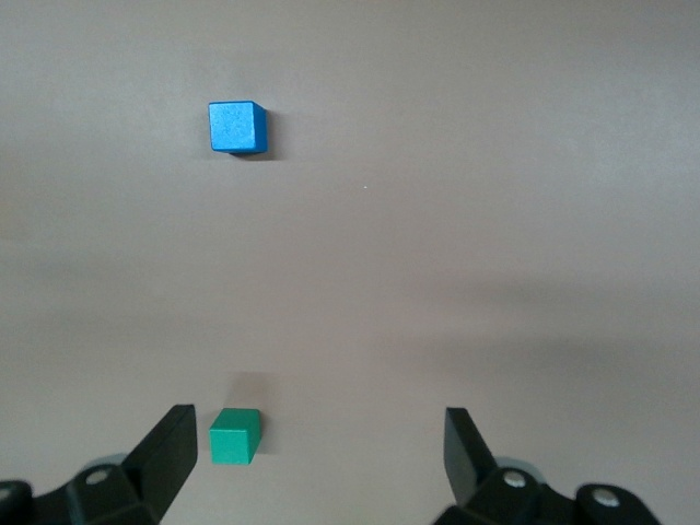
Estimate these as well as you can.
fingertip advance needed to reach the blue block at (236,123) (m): 0.304
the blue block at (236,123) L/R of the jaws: left
